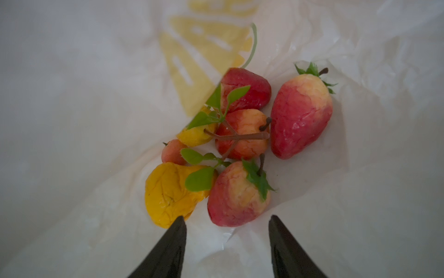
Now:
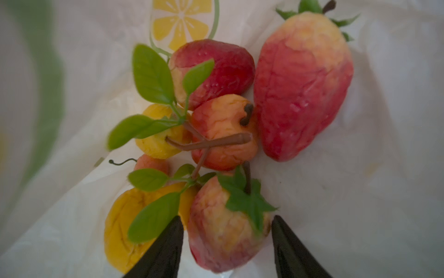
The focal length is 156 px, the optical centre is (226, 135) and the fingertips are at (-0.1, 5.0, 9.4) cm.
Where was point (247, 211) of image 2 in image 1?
[258, 185]
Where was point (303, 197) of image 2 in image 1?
[292, 186]
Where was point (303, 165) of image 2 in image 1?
[294, 166]
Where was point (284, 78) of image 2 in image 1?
[292, 107]
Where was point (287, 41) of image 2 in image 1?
[298, 88]
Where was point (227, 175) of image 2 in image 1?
[245, 161]
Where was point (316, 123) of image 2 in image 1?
[306, 137]
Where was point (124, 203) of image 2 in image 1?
[164, 170]
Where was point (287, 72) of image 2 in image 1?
[295, 105]
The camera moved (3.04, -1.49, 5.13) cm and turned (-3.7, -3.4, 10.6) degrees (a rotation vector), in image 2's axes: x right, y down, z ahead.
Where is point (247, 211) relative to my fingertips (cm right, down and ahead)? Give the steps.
Same point in image 1: (258, 185)
Lens distortion: small
Corrected for the turn = (258, 185) rotated by (3.7, 3.4, -10.6) degrees = (275, 167)
Parallax in y = 167 - 211 = -44 px
Pixels from centre = 167 - 135 = 32 px
Depth = (focal length * move down - pixels from centre * move ahead) / parallax = (156 * (-1.49) - 32 * 5.13) / (-44) = (-232.44 - 164.16) / (-44) = -396.6 / (-44) = 9.0 cm
Right of the camera: about 1.2 cm
Down from the camera: about 4.1 cm
From the fingertips = (right, down, depth) - fingertips = (1.2, 4.1, 9.0) - (-0.1, 5.0, 9.4) = (1.3, -0.9, -0.4) cm
Between the fingers? maybe
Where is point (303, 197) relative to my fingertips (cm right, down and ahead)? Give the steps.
Same point in image 1: (292, 186)
Lens distortion: small
Corrected for the turn = (292, 186) rotated by (3.7, 3.4, -10.6) degrees = (310, 163)
Parallax in y = 163 - 197 = -34 px
Pixels from centre = 163 - 135 = 28 px
Depth = (focal length * move down - pixels from centre * move ahead) / parallax = (156 * (-1.49) - 28 * 5.13) / (-34) = (-232.44 - 143.64) / (-34) = -376.08 / (-34) = 11.1 cm
Right of the camera: about 5.5 cm
Down from the camera: about 4.2 cm
From the fingertips = (right, down, depth) - fingertips = (5.5, 4.2, 11.1) - (-0.1, 5.0, 9.4) = (5.6, -0.8, 1.7) cm
Between the fingers? no
